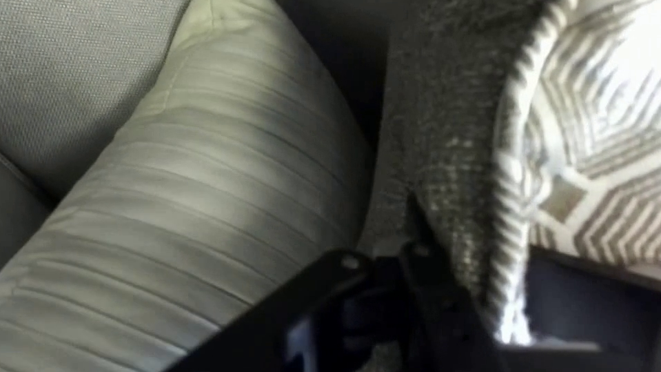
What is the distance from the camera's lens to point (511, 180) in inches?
4.39

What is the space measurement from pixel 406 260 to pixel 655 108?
67 mm

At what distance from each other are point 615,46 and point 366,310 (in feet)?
0.266

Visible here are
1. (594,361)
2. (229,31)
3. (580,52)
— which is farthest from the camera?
(229,31)

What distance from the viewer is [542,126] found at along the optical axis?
0.114 m

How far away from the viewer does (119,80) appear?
27.9 centimetres

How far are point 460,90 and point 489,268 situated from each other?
45 mm

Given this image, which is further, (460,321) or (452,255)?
(452,255)

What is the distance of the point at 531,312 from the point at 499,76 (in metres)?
0.056

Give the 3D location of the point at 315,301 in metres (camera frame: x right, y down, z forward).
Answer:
(-0.003, 0.024, 0.106)

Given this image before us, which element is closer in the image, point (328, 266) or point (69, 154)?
point (328, 266)

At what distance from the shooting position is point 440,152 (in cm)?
12.7

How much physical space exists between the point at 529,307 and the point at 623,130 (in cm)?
4.6

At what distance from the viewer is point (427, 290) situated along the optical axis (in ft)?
0.336

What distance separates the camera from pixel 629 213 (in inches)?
4.57

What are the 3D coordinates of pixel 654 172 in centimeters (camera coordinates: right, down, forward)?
(7.5, -0.3, 11.3)

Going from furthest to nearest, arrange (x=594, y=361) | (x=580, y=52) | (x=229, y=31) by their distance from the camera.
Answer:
(x=229, y=31)
(x=580, y=52)
(x=594, y=361)

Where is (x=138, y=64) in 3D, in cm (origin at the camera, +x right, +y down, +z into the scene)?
(-10.3, -6.6, 28.0)

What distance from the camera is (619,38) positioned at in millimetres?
108

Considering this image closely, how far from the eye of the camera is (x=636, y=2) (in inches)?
4.20

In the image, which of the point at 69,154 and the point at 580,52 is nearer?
the point at 580,52

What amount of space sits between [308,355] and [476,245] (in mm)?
45

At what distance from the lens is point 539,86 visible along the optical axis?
0.370ft
